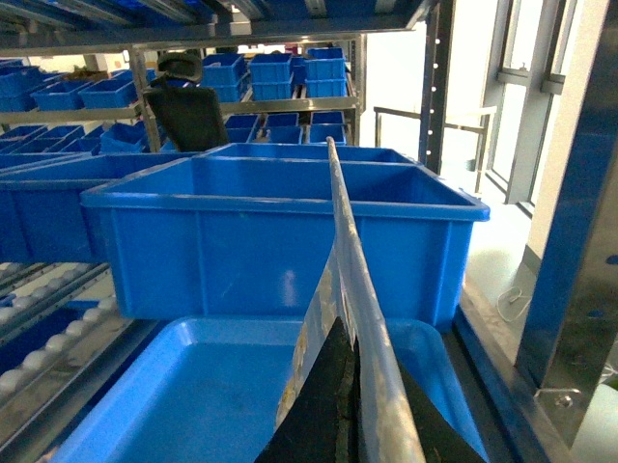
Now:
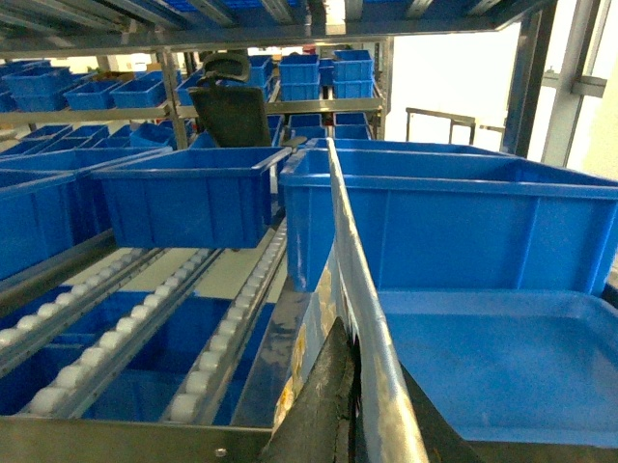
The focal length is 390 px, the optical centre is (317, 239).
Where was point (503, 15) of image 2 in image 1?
[410, 14]
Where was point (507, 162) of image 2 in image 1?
[401, 172]
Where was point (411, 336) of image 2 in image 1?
[208, 373]
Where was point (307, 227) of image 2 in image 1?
[113, 250]
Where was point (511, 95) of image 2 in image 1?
[424, 99]
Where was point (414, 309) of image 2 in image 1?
[231, 340]
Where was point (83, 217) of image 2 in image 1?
out of view
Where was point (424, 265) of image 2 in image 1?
[240, 293]
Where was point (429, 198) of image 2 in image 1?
[231, 221]
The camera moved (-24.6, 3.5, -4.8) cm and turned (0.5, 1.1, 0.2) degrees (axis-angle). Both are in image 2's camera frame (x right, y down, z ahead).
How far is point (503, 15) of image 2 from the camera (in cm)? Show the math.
In image 1: (410, 14)
Lens distortion: small
With the camera's turn undone = (410, 14) rotated by (-0.5, -1.1, -0.2) degrees = (401, 19)
Parallax in x = 401 - 503 = -102 px
Pixels from centre = 401 - 317 = 84 px
Depth = (focal length × move right - pixels from centre × move ahead) / parallax = (390 × (-24.6) - 84 × (-4.8)) / (-102) = (-9594 - (-403.2)) / (-102) = -9190.8 / (-102) = 90.1 cm
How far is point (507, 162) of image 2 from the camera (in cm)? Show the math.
In image 1: (401, 172)
Lens distortion: small
With the camera's turn undone = (401, 172) rotated by (-0.5, -1.1, -0.2) degrees = (393, 175)
Parallax in x = 393 - 507 = -114 px
Pixels from centre = 393 - 317 = 76 px
Depth = (focal length × move right - pixels from centre × move ahead) / parallax = (390 × (-24.6) - 76 × (-4.8)) / (-114) = (-9594 - (-364.8)) / (-114) = -9229.2 / (-114) = 81.0 cm
